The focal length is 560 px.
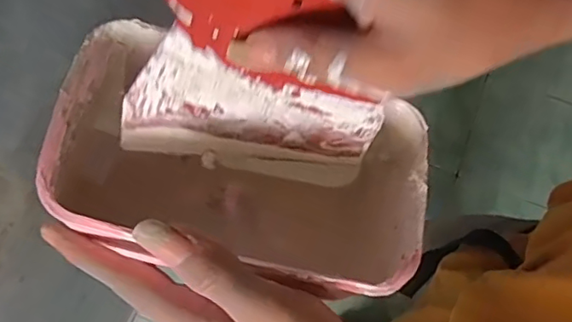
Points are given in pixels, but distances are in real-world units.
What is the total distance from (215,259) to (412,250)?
4.12 inches

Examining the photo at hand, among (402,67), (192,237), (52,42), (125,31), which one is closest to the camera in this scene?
(402,67)

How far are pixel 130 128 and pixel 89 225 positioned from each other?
0.05m

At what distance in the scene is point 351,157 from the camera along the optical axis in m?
0.31

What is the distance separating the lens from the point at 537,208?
1.40 metres

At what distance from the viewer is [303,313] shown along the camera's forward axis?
0.25m

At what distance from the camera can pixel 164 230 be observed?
9.38 inches

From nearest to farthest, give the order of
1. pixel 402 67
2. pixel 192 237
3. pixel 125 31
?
1. pixel 402 67
2. pixel 192 237
3. pixel 125 31

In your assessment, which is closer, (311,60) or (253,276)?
(311,60)

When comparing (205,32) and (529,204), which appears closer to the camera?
(205,32)

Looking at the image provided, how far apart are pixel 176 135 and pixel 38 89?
0.42 metres

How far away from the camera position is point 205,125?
274mm

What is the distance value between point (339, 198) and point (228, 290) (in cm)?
12.8

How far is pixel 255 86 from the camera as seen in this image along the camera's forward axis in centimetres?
25.8

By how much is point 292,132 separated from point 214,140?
1.57 inches

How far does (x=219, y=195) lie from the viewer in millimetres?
340

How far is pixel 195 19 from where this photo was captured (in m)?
0.23

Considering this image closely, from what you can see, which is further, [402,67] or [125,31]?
[125,31]

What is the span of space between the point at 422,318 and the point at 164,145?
11.31 inches

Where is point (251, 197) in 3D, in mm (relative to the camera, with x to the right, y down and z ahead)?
(-21, 22, 341)

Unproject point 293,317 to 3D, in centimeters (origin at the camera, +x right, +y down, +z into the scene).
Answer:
(0.3, 6.9, 24.9)

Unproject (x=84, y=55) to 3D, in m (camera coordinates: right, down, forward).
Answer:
(-0.099, -0.052, 0.275)

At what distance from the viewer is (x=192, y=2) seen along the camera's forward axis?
0.718 ft
